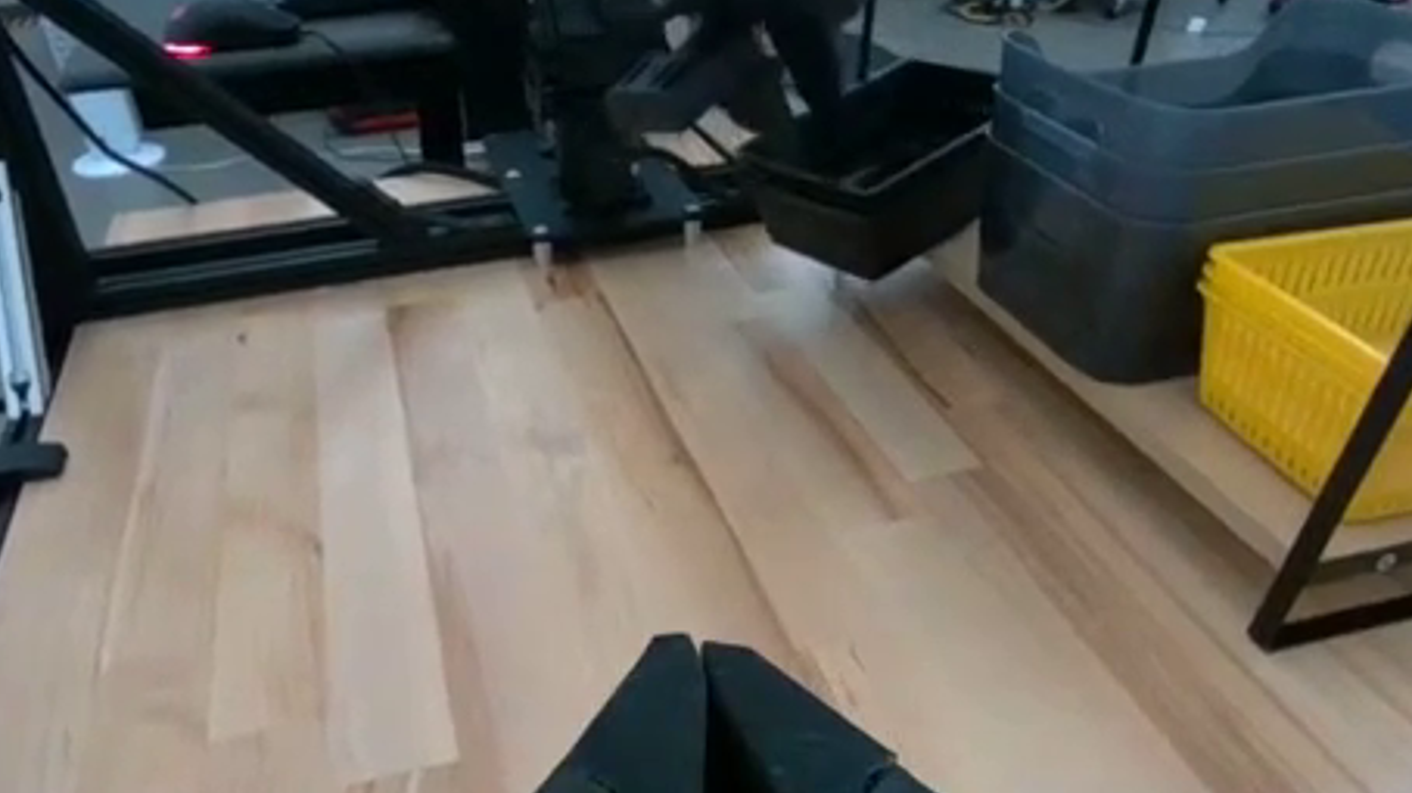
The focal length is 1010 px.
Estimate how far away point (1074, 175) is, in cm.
44.6
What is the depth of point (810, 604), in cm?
42.6
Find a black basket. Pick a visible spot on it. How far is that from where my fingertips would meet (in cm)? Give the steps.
Where the fingertips would meet: pixel (709, 673), depth ≈ 10.9 cm
Black basket: pixel (869, 209), depth ≈ 50.8 cm
Forward = object depth - fingertip depth = 50.8 - 10.9 = 39.9 cm
Right of the fingertips ≈ 12.0 cm
Down from the fingertips ≈ -16.6 cm
Total distance = √(forward² + right² + down²) = √(39.9² + 12.0² + (-16.6)²) = 44.9 cm
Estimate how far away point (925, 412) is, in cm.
53.3
